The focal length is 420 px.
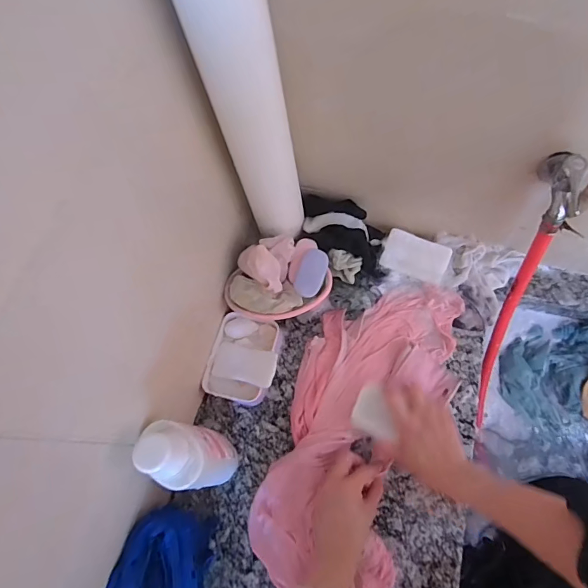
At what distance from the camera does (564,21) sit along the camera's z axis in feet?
1.088

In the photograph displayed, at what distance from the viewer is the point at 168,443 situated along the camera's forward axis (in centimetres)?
43.3

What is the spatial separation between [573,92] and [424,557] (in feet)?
1.874

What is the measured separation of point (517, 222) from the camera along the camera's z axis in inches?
23.35

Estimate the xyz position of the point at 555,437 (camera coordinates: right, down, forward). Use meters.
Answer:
(0.446, 0.244, 0.666)

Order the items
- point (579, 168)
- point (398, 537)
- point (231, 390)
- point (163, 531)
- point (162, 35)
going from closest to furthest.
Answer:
point (162, 35)
point (579, 168)
point (163, 531)
point (398, 537)
point (231, 390)

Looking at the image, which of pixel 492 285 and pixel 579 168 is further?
pixel 492 285

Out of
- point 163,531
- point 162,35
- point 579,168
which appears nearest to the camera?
point 162,35

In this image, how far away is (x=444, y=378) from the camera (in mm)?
604

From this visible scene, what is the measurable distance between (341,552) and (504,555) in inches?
10.72

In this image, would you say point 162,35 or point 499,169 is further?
point 499,169

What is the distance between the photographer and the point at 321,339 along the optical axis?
0.637 metres

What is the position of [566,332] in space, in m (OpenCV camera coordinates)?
(0.506, 0.071, 0.723)

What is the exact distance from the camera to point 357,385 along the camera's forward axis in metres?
0.614

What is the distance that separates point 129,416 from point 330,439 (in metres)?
0.266

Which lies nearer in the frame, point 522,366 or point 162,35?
point 162,35

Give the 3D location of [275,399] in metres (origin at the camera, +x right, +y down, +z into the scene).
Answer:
(-0.025, 0.158, 0.630)

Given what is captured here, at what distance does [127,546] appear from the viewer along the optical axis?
0.490 m

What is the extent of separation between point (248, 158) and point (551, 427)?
2.143 feet

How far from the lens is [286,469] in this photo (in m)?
0.565

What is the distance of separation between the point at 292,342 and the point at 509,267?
37.4 centimetres

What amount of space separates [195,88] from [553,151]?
389 mm

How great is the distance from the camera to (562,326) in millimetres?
732
